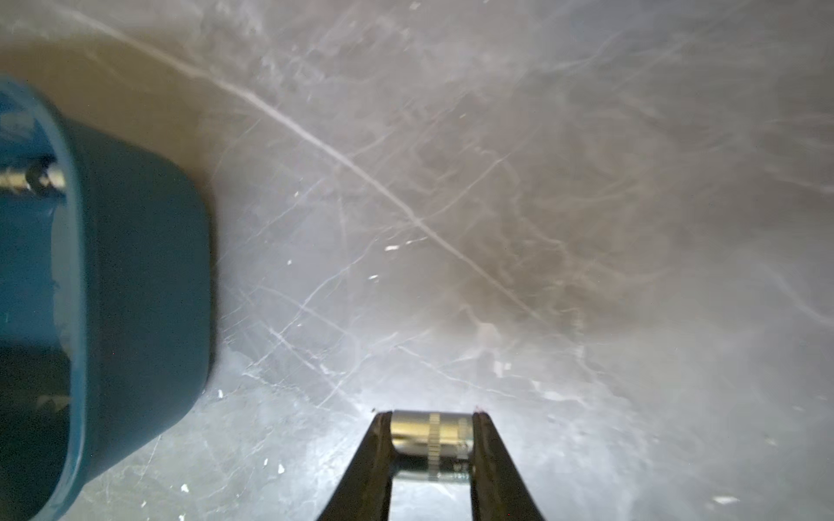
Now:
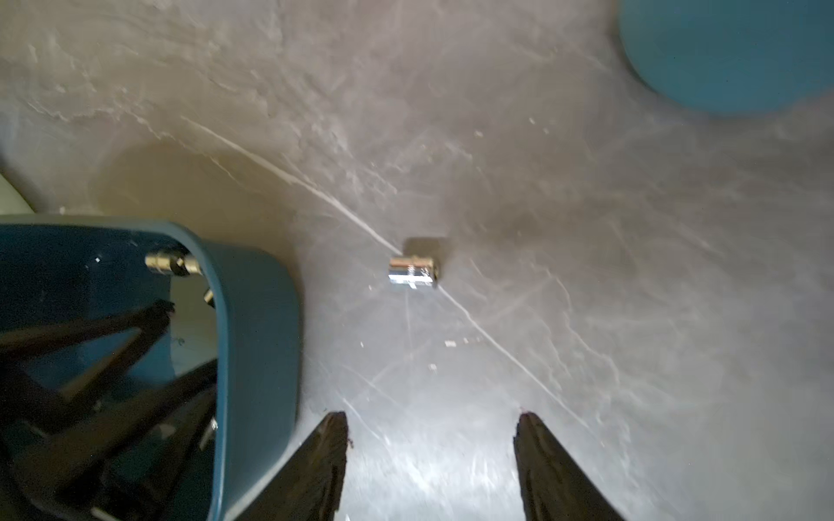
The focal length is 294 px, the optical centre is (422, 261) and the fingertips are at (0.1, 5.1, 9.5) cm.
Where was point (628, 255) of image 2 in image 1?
[575, 129]
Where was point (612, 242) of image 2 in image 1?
[559, 118]
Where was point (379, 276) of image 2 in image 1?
[307, 179]
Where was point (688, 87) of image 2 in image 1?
out of view
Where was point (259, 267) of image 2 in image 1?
[147, 161]
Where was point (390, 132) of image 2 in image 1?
[313, 8]
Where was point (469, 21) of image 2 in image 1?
out of view
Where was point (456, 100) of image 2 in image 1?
out of view
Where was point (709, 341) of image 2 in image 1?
[657, 212]
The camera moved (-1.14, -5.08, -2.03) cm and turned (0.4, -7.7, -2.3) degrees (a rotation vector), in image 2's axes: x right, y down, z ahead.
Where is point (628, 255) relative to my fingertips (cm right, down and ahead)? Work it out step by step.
Same point in image 1: (575, 129)
Lens distortion: small
Without the rotation = (575, 129) rotated by (-0.4, 7.7, 2.3) degrees = (635, 128)
Disparity in y = 128 − 255 = -127 px
Pixels from centre = 128 − 261 = -133 px
Depth = (focal length × move down − pixels from centre × move ahead) ÷ disparity = (294 × (-5.08) − (-133) × (-2.03)) ÷ (-127) = (-1493.52 − 269.99) ÷ (-127) = -1763.51 ÷ (-127) = 13.9 cm
Right of the camera = (x − centre x) × depth ÷ focal length = (628 − 422) × 13.9 ÷ 294 = 9.7 cm
Down from the camera = (y − centre y) × depth ÷ focal length = (255 − 261) × 13.9 ÷ 294 = -0.3 cm
Offset = (right, down, depth) − fingertips = (9.7, -0.3, 13.9) − (0.1, 5.1, 9.5) = (9.6, -5.4, 4.4) cm
Between the fingers? no
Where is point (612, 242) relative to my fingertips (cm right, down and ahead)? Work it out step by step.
Same point in image 1: (559, 118)
Lens distortion: small
Without the rotation = (559, 118) rotated by (-0.4, 7.7, 2.3) degrees = (616, 116)
Disparity in y = 116 − 242 = -126 px
Pixels from centre = 116 − 261 = -145 px
Depth = (focal length × move down − pixels from centre × move ahead) ÷ disparity = (294 × (-5.08) − (-145) × (-2.03)) ÷ (-126) = (-1493.52 − 294.35) ÷ (-126) = -1787.87 ÷ (-126) = 14.2 cm
Right of the camera = (x − centre x) × depth ÷ focal length = (612 − 422) × 14.2 ÷ 294 = 9.2 cm
Down from the camera = (y − centre y) × depth ÷ focal length = (242 − 261) × 14.2 ÷ 294 = -0.9 cm
Offset = (right, down, depth) − fingertips = (9.2, -0.9, 14.2) − (0.1, 5.1, 9.5) = (9.1, -6.0, 4.7) cm
Between the fingers? no
